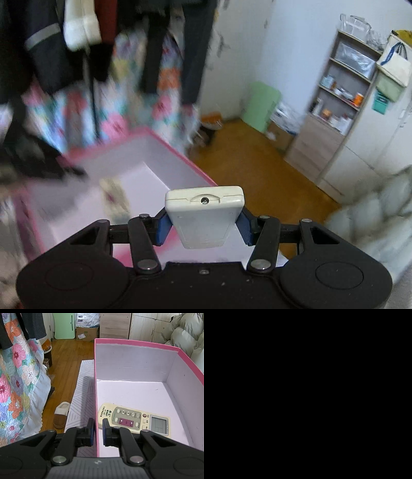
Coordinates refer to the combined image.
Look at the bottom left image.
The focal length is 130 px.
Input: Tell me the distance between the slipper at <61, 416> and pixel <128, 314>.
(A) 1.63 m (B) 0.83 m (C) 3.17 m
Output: (A)
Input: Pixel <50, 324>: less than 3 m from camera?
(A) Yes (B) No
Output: (A)
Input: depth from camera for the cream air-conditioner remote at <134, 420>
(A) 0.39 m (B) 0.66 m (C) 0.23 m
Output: (C)
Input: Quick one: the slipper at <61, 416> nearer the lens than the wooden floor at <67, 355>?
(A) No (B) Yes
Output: (B)
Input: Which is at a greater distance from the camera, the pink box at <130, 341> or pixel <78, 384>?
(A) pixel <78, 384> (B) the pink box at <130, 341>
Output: (A)
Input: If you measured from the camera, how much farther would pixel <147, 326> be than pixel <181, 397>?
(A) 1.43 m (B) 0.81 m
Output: (A)
